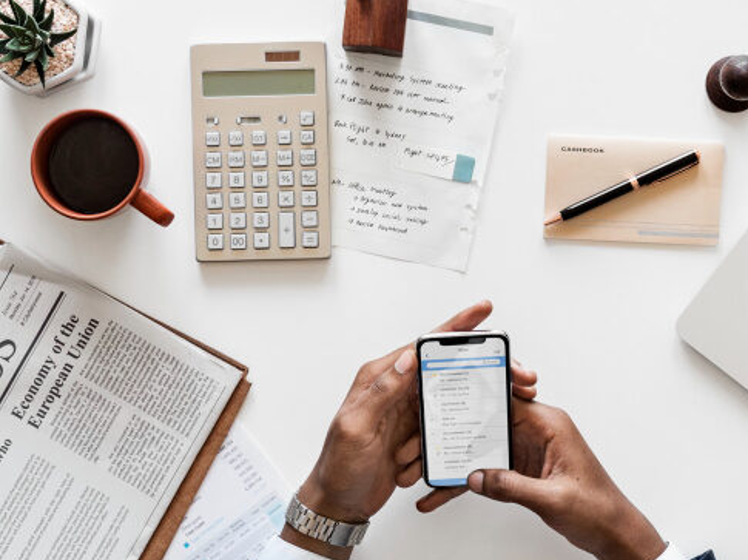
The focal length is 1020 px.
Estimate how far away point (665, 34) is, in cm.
82.7
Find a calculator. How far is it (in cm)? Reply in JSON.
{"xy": [259, 151], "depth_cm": 81.2}
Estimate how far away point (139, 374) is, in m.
0.823
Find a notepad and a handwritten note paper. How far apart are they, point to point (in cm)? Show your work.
Notepad: at (640, 207), depth ≈ 82.6 cm
Handwritten note paper: at (418, 133), depth ≈ 82.7 cm
Offset across the image ≈ 19.0 cm
Depth offset = 82.7 - 82.6 = 0.1 cm
Distance = √(offset across the image² + depth offset²) = √(19.0² + 0.1²) = 19.0 cm
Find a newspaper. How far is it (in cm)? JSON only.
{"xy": [33, 471], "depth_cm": 81.9}
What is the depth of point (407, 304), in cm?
82.6
